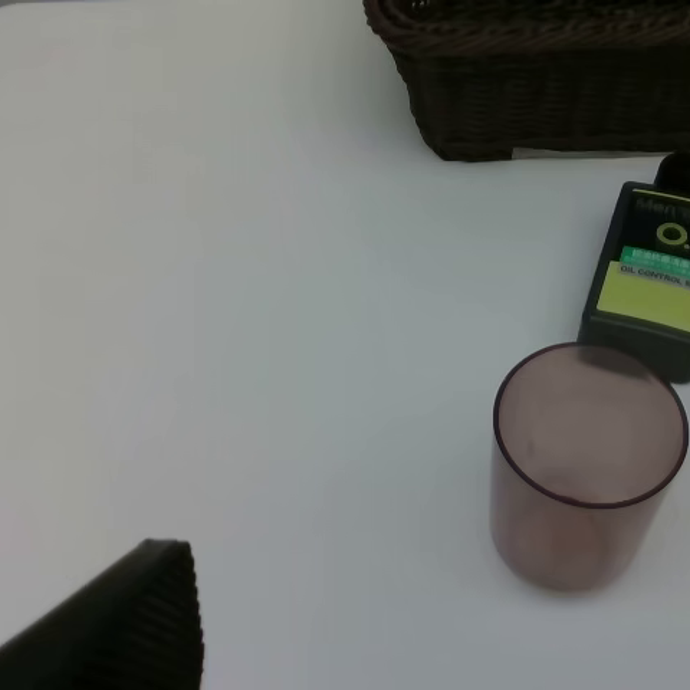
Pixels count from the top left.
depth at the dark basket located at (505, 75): 47.4 centimeters
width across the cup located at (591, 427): 6.4 centimeters
